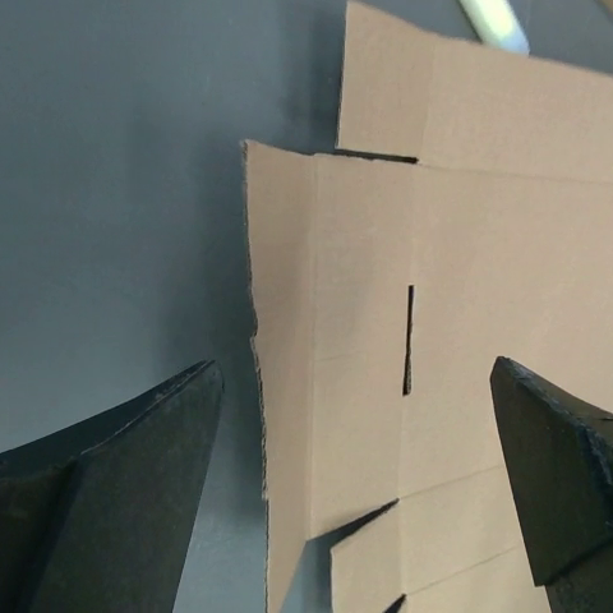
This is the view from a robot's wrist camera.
Operator: If an object sitting exactly at the photo's centre swapped places with the cardboard at x=547, y=236, which way would that object move, right or left? Format: JSON
Robot: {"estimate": "right"}
Operator: A puck slides from the yellow highlighter at x=493, y=19 horizontally toward the left border of the image. Will it go over the image's central vertical line? Format: JSON
Robot: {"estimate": "yes"}
Operator: Which half of the picture (left or right) would you mask so that the part of the cardboard at x=547, y=236 disappears? Format: JSON
Robot: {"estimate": "right"}
